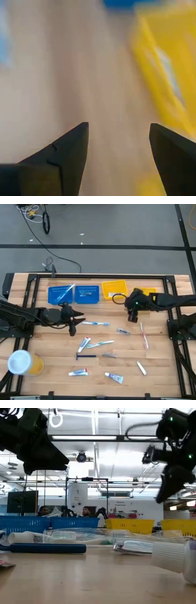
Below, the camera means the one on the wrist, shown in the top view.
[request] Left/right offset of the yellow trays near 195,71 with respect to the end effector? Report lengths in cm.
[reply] Right 12 centimetres
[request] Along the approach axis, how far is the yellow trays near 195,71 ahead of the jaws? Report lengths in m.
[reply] 0.17 metres
